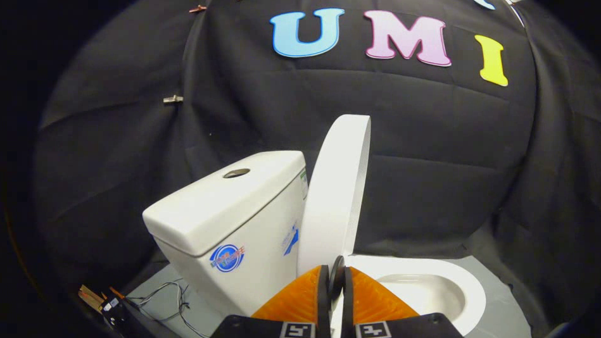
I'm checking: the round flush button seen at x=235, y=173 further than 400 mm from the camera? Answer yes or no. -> no
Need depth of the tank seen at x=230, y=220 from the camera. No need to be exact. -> 20 cm
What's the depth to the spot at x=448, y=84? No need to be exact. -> 58 cm
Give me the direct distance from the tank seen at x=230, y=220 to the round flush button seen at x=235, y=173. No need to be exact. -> 12 cm
